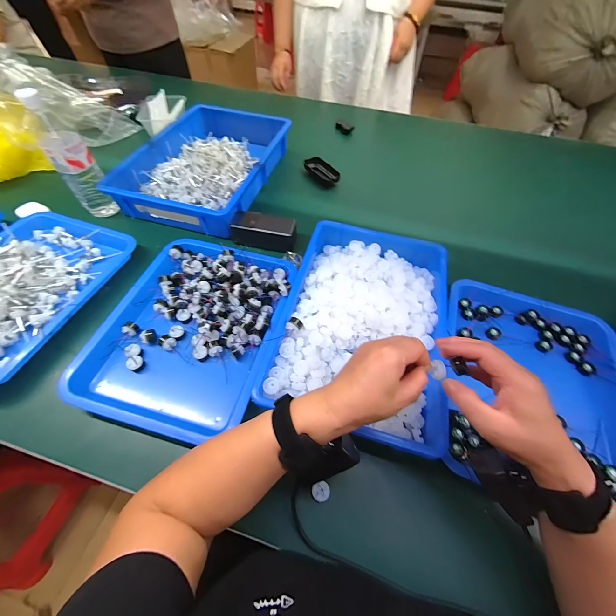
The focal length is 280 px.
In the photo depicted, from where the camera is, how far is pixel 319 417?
0.844ft

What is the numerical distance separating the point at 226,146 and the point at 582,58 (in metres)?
1.777

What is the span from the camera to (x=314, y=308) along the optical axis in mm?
442

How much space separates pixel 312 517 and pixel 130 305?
416mm

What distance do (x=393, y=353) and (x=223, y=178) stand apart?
2.008ft

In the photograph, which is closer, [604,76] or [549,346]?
[549,346]

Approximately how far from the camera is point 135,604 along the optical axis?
0.642 feet

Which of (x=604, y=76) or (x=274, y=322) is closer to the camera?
(x=274, y=322)

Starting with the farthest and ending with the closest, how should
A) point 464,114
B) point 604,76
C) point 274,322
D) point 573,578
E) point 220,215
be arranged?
point 464,114, point 604,76, point 220,215, point 274,322, point 573,578

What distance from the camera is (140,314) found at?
0.472 metres

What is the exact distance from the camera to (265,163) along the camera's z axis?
66.8 cm

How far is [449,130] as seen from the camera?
91.4 centimetres

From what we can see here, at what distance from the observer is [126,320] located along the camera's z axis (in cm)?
45.4

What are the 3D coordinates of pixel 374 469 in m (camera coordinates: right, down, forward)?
(0.087, 0.212, 0.361)

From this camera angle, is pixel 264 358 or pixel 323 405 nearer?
pixel 323 405

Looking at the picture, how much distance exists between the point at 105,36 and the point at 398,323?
158.1 cm

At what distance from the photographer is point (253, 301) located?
46.5 cm

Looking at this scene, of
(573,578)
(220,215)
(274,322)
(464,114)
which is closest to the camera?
(573,578)

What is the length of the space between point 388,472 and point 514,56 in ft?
7.721

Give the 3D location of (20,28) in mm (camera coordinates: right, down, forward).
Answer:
(-1501, -1460, 1441)

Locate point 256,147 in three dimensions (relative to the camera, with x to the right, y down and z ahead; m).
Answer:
(-0.149, -0.467, 0.806)

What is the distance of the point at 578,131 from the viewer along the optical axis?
1.534 metres

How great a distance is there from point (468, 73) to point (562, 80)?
2.867 ft
